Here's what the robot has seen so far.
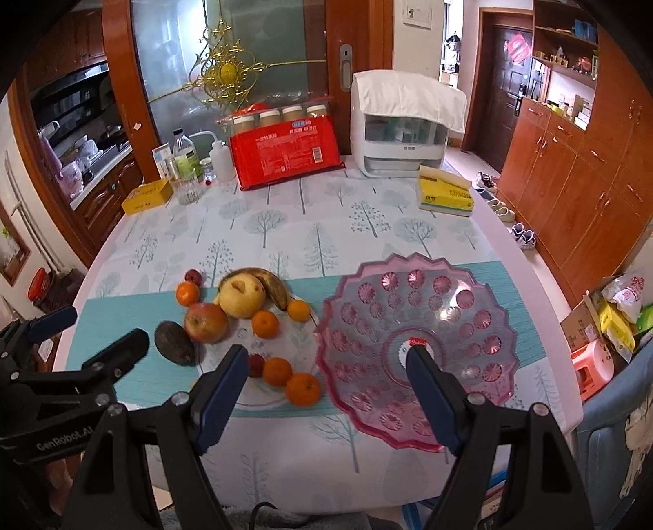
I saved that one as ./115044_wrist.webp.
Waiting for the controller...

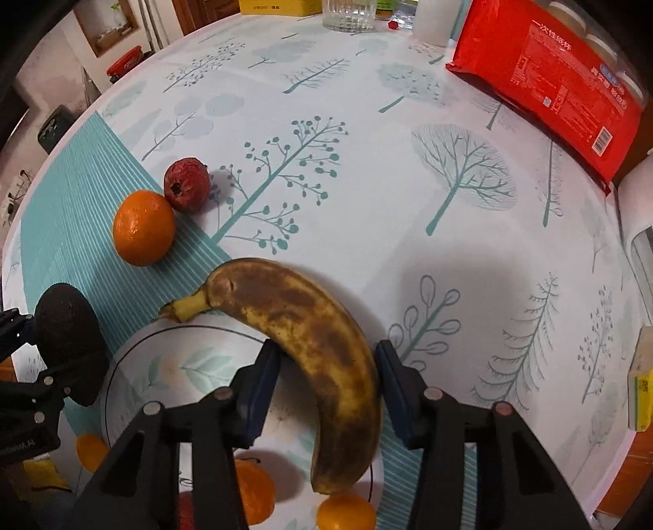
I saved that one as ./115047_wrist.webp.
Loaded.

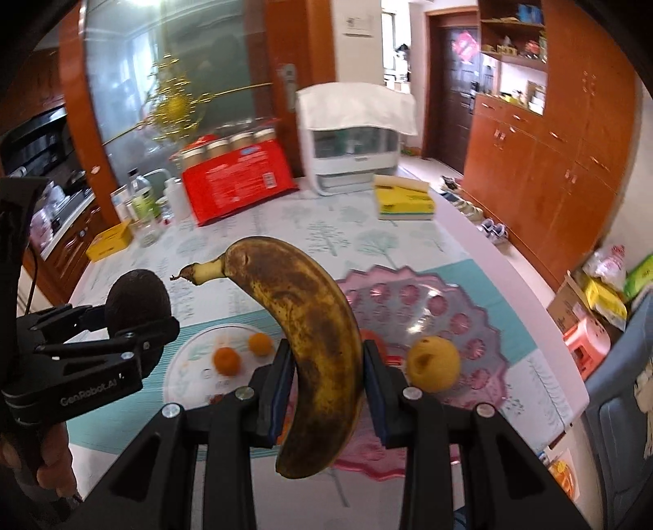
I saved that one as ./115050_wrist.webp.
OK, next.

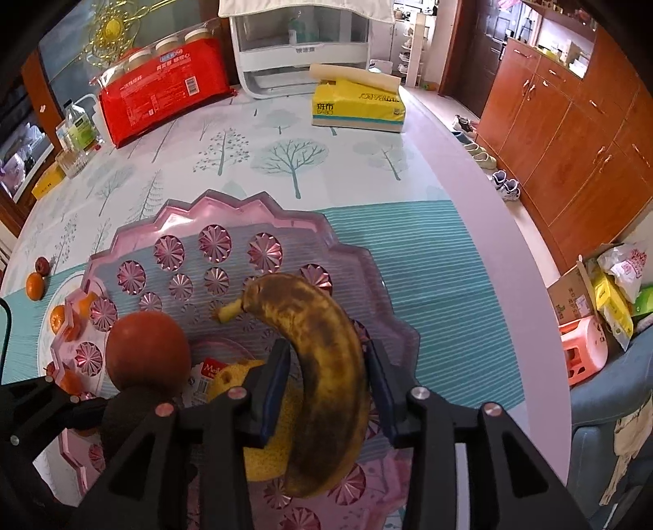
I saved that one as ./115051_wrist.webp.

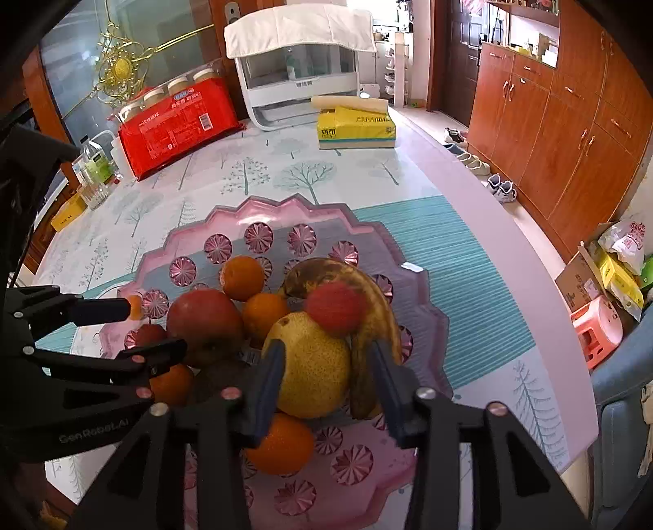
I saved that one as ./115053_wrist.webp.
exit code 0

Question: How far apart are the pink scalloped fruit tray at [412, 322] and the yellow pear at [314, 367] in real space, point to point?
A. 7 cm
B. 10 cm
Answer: A

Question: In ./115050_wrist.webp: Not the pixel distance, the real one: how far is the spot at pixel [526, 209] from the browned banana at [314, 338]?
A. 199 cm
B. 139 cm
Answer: A

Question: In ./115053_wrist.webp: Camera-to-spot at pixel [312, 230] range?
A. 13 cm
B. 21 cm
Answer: B

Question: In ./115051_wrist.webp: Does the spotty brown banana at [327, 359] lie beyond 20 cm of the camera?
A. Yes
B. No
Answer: B

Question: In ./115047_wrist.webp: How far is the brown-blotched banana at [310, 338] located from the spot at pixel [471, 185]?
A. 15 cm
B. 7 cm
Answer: A

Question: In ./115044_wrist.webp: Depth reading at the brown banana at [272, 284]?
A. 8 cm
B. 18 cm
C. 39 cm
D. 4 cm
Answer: C

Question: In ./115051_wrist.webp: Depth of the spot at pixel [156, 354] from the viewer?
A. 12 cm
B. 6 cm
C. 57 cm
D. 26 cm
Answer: A

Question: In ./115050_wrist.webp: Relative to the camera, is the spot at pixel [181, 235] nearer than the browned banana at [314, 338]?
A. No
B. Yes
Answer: A

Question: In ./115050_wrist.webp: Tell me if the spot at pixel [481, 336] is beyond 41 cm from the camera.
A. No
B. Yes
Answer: A

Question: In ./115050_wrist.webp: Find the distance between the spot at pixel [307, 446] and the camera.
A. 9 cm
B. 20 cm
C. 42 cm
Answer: A

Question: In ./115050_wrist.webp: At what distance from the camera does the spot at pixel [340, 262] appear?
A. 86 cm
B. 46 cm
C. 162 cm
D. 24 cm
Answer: B

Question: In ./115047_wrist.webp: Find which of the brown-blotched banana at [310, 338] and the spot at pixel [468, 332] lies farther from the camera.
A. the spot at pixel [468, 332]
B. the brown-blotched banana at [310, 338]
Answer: A

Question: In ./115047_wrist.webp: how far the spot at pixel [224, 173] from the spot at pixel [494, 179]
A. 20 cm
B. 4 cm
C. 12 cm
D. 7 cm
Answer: A

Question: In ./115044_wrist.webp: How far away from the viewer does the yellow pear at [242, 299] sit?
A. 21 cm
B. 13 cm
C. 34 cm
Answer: C

